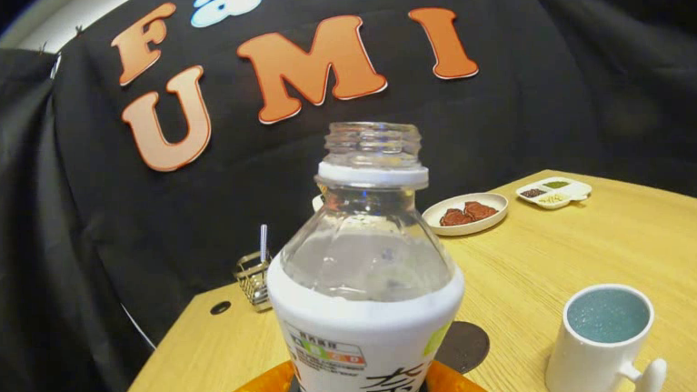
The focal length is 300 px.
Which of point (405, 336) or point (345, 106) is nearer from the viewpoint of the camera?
point (405, 336)

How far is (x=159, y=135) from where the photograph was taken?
674 millimetres

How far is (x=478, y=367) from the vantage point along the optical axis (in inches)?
9.44

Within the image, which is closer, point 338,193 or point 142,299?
point 338,193

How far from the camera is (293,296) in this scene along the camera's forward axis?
74mm

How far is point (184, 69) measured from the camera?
0.66 metres

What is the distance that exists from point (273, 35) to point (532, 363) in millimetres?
917

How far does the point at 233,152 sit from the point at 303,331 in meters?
0.71

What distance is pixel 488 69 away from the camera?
2.450ft

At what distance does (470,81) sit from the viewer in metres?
0.75

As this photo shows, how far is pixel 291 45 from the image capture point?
679mm

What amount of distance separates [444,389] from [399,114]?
730 mm

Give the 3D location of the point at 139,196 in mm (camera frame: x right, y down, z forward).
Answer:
(-581, -20, 685)

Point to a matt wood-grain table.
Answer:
[642, 250]

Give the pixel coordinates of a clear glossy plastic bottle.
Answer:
(363, 305)

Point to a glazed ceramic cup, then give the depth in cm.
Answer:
[599, 346], 12.6 cm

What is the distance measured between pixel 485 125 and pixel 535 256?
51.4 centimetres

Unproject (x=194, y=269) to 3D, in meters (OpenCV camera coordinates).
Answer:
(-0.432, 0.221, 0.731)

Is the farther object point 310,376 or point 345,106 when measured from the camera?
point 345,106

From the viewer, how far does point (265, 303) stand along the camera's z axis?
0.45m
